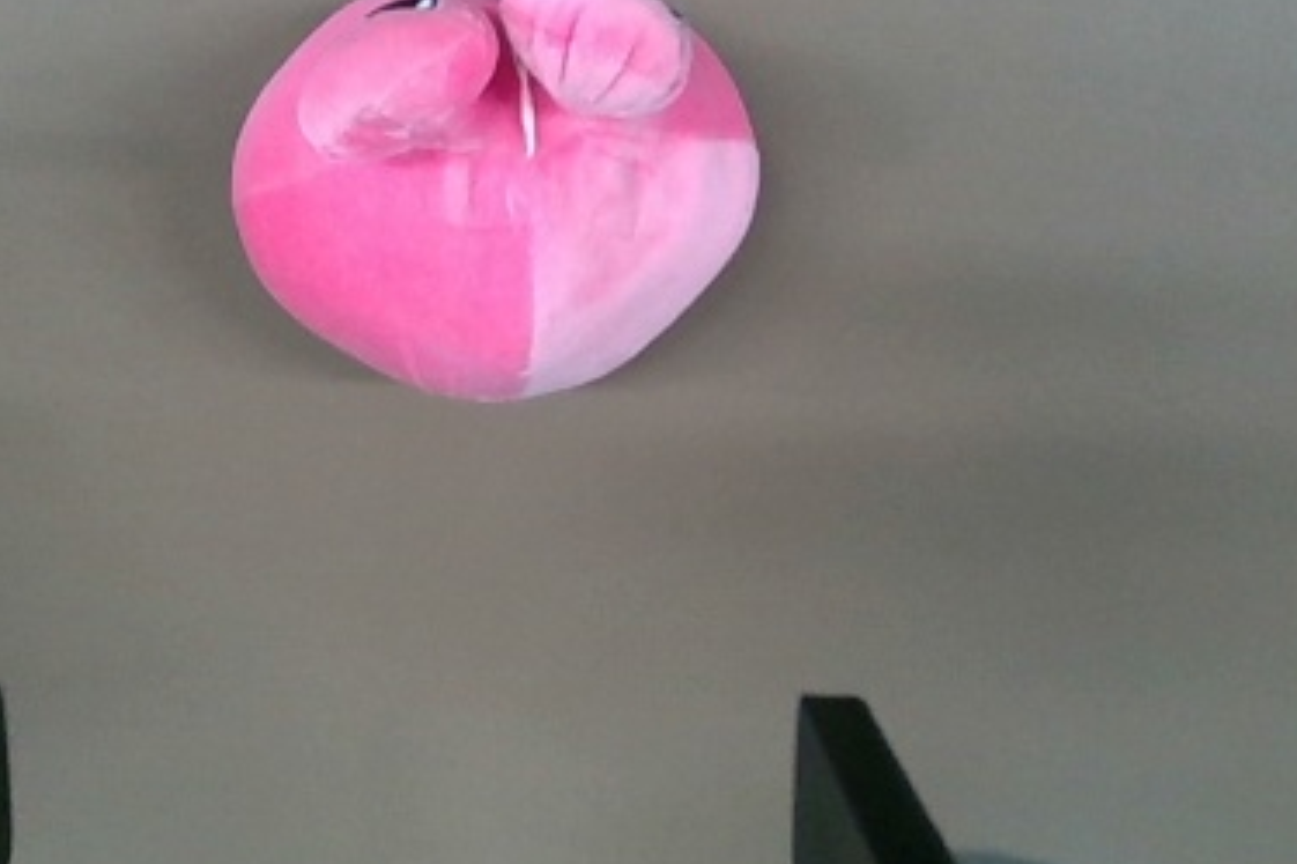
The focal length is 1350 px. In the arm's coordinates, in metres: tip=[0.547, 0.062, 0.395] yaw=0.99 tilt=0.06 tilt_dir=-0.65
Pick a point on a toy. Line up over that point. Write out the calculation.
Toy: pixel (497, 202)
Going straight down, the gripper lands at: (464, 286)
Offset right in the image ≈ 0.011 m
Offset up in the image ≈ 0.027 m
Image right, in the arm's axes = (cos(yaw), sin(yaw)) = (cos(0.99), sin(0.99)) = (0.549, 0.836)
Image up, in the arm's axes = (-sin(yaw), cos(yaw)) = (-0.836, 0.549)
Move = offset right * image right + offset up * image up = 0.011 * (0.549, 0.836) + 0.027 * (-0.836, 0.549) = (-0.017, 0.024) m
New position = tip + move = (0.547, 0.062) + (-0.017, 0.024) = (0.530, 0.086) m
Length of the move = sqrt((-0.017)^2 + 0.024^2) = 0.029 m
Lined up before the move (within 0.02 m)? 0.029 >= 0.02, so no
